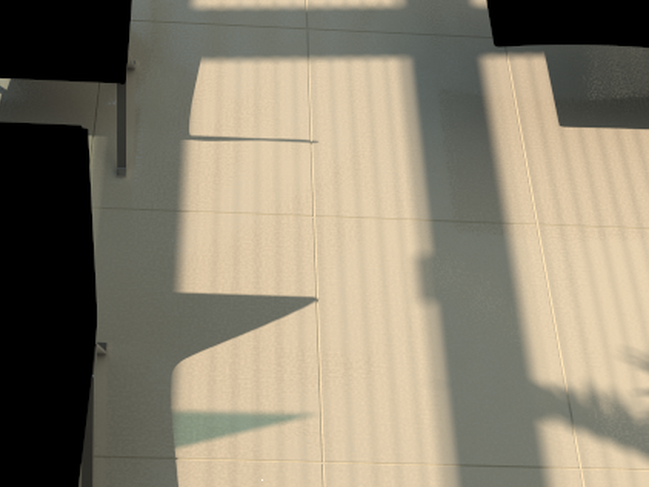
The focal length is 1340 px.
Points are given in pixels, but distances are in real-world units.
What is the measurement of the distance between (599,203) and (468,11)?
1243 millimetres

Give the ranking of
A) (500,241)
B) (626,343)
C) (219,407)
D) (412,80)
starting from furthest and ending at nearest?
(412,80) > (500,241) > (626,343) > (219,407)

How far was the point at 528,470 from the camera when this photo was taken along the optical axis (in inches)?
165

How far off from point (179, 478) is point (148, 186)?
1345mm

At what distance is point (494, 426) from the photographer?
14.2 ft

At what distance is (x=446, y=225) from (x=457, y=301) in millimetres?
391

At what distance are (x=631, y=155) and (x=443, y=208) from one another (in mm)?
834

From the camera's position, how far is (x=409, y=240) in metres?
4.93

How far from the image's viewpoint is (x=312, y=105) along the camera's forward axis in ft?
17.9

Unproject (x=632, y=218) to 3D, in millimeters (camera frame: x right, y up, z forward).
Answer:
(1144, 83, 5107)

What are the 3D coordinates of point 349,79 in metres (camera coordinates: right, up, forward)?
(0.10, 0.64, 5.59)

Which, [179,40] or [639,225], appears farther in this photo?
[179,40]

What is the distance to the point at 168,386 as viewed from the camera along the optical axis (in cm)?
433

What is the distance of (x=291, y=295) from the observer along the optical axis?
4.68 meters

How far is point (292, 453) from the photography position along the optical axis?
4163mm

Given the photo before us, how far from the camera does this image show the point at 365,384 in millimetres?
4400

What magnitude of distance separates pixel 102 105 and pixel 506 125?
157 cm

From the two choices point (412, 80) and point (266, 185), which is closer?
point (266, 185)

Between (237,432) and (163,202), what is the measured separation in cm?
110

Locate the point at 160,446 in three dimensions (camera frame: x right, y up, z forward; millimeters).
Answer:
(-511, -625, 4145)

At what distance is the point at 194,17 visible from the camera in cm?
581

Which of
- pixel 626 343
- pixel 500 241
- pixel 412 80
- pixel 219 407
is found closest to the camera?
pixel 219 407

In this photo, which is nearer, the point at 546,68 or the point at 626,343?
the point at 626,343
